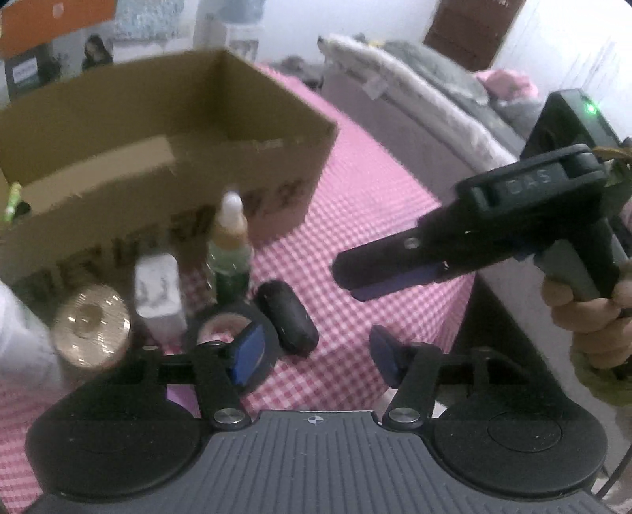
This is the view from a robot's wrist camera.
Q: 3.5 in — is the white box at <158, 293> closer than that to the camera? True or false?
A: False.
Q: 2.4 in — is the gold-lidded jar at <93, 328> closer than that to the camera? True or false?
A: False.
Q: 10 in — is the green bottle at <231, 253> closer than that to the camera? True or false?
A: True.
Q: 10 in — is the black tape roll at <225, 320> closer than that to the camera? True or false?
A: True.
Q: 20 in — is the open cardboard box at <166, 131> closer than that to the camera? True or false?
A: True.
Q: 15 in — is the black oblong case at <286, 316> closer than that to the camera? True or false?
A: True.
